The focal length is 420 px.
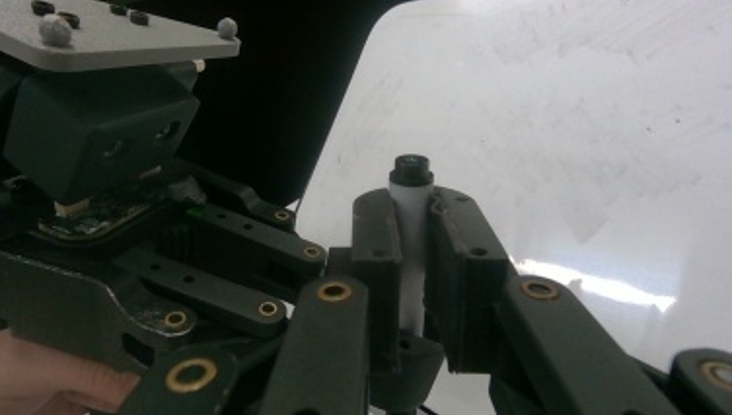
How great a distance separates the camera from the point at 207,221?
0.491 feet

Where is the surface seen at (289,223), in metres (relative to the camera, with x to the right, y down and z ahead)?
(-0.032, 0.006, 0.177)

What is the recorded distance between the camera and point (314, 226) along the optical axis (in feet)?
1.169

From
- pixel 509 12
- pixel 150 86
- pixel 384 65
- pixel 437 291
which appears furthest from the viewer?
pixel 384 65

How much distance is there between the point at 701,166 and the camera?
7.40 inches

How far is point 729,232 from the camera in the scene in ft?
0.569

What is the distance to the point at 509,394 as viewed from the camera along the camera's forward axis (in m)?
0.074

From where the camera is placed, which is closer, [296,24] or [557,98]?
[557,98]

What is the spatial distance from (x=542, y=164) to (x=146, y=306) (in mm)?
210

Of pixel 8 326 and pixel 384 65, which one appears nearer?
pixel 8 326

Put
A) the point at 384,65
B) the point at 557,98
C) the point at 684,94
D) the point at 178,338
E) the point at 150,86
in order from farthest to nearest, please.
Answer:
1. the point at 384,65
2. the point at 557,98
3. the point at 684,94
4. the point at 150,86
5. the point at 178,338

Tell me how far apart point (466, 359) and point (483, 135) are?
0.705 feet

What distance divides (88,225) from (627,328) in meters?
0.213

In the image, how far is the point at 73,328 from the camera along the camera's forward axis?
119 millimetres

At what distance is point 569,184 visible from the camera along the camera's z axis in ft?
0.740

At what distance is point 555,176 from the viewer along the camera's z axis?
0.762ft

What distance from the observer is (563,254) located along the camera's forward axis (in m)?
0.215

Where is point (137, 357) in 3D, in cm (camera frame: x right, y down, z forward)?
(-6.3, 4.1, 11.6)

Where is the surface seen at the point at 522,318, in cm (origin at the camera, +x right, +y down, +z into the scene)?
(2.5, 1.8, 6.7)

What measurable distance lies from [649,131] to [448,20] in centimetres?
18.7

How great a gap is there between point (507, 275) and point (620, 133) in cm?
18.3

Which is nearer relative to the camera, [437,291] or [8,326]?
[437,291]

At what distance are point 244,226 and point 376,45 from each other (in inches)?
11.33
